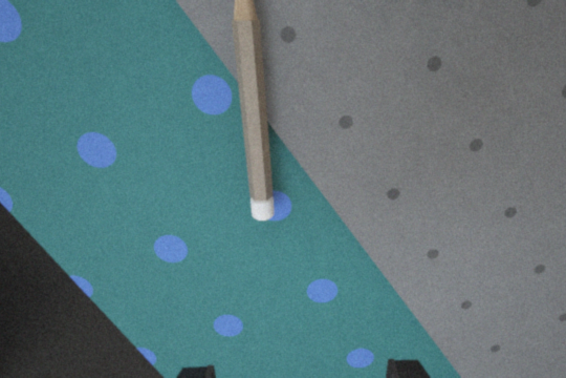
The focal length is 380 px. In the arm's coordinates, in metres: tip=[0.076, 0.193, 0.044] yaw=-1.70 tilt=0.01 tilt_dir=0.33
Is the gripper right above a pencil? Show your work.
Pencil: pixel (253, 107)
Going straight down, the gripper lands at: (300, 229)
Offset right in the picture ≈ -0.015 m
Offset up in the picture ≈ 0.056 m
Picture right, in the arm's axes = (cos(yaw), sin(yaw)) = (cos(-1.70), sin(-1.70)) = (-0.129, -0.992)
Picture up, in the arm's axes = (-sin(yaw), cos(yaw)) = (0.992, -0.129)
Move = offset right · picture right + offset up · picture up = -0.015 · (-0.129, -0.992) + 0.056 · (0.992, -0.129) = (0.057, 0.008) m
Target = tip + move = (0.076, 0.193) + (0.057, 0.008) = (0.133, 0.201) m
Length of the move = √(0.057² + 0.008²) = 0.058 m
Lined up (within 0.02 m)? 0.058 ≥ 0.02, so no
